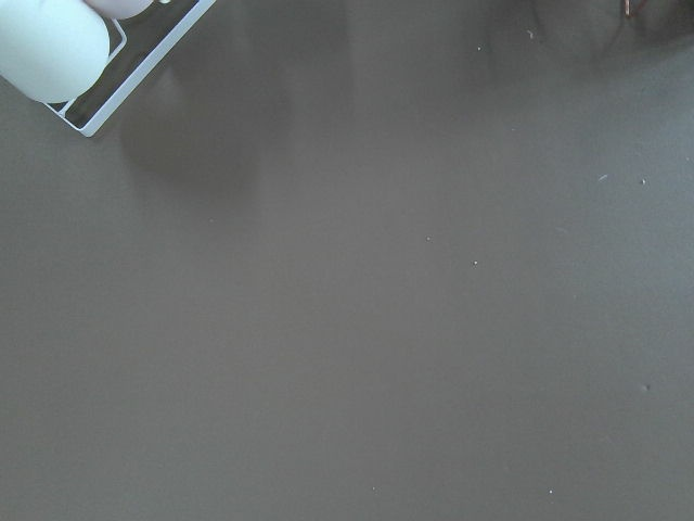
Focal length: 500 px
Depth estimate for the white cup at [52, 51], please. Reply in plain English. In this image, the depth of the white cup at [52, 51] is roughly 321 millimeters.
